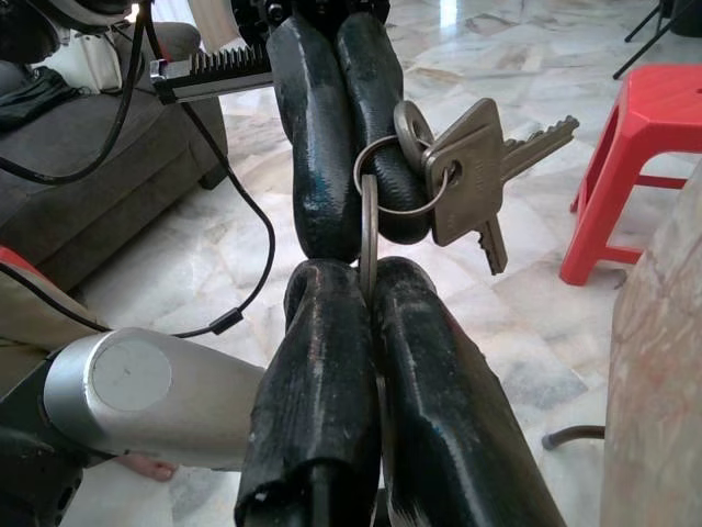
### Please give distance of point [179, 477] from point [418, 307]. I need it in millimeters. Return JSON.
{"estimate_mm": 1030}

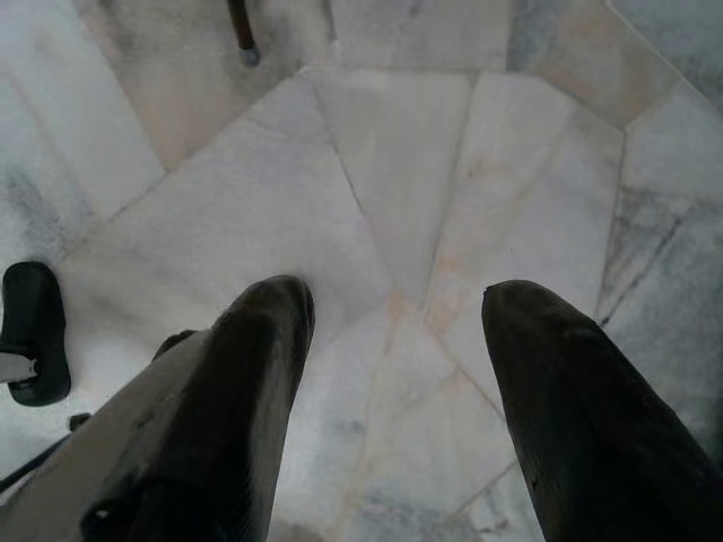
### Please give distance of point [689, 290] from point [102, 23]. I need it in millimeters. Return JSON.
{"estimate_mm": 930}

